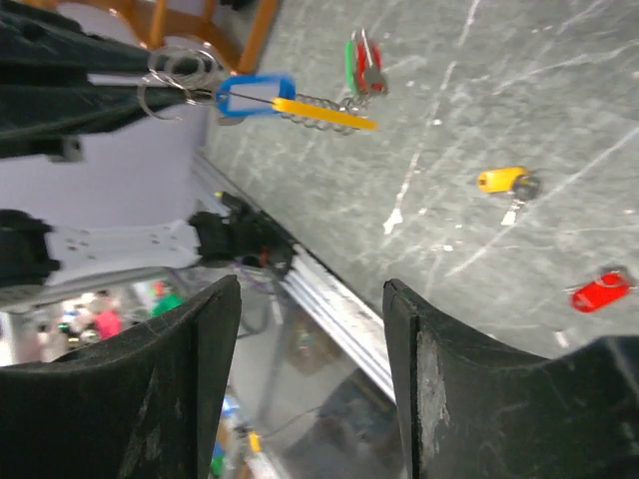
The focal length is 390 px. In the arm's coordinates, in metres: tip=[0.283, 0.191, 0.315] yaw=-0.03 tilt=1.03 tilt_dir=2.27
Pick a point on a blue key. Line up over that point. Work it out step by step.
Blue key: at (255, 95)
Going straight down, the gripper lands at: (573, 213)
Gap right in the image ≈ -0.068 m
Gap up in the image ≈ 0.077 m
Image right, in the arm's axes = (cos(yaw), sin(yaw)) = (cos(-0.03), sin(-0.03)) = (1.000, -0.030)
Image up, in the arm's axes = (-sin(yaw), cos(yaw)) = (0.030, 1.000)
Move = gap right × image right + gap up × image up = -0.068 × (1.000, -0.030) + 0.077 × (0.030, 1.000) = (-0.066, 0.079) m
New position = tip + move = (0.283, 0.191) + (-0.066, 0.079) = (0.217, 0.270) m
Length of the move = √((-0.066)² + 0.079²) = 0.103 m
Lined up to begin with (within 0.02 m)? 0.103 ≥ 0.02, so no
